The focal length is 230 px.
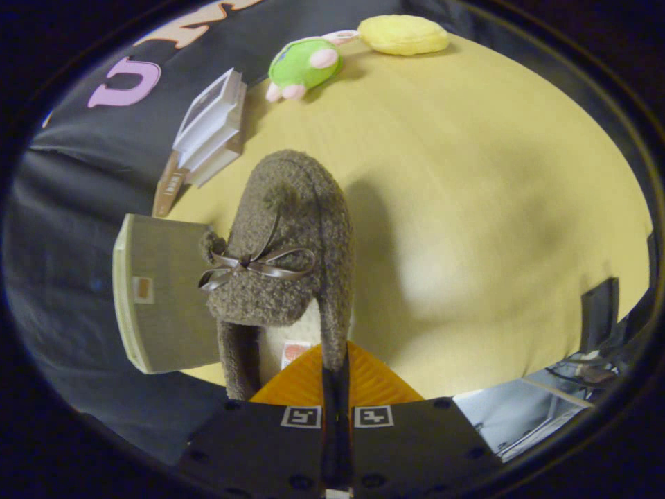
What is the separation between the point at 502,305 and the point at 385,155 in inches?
8.43

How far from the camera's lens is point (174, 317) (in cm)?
25.9

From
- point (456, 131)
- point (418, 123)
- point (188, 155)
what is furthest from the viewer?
point (188, 155)

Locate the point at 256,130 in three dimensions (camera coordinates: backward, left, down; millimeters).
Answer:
(-384, 155, -277)

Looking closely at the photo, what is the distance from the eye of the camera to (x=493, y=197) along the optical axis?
169 millimetres

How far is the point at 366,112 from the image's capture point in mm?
256

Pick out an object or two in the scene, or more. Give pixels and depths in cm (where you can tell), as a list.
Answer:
- yellow worktop (480, 208): 17.5 cm
- fuzzy grey-brown shoe (286, 242)
- beige box (158, 298): 24.7 cm

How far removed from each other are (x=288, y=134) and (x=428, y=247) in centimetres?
30.0

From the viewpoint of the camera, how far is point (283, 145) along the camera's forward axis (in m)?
0.326

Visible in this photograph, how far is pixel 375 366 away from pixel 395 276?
118 mm

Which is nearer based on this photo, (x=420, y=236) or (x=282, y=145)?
(x=420, y=236)

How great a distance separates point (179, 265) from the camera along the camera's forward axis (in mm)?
303

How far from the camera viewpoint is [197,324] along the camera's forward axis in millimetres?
289

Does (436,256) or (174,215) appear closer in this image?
(436,256)

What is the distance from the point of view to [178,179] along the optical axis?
1.464 feet

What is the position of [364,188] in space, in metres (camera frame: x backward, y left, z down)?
(-0.241, -0.034, -0.078)

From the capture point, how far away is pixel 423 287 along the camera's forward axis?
0.633 feet

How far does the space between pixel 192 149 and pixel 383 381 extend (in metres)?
0.524
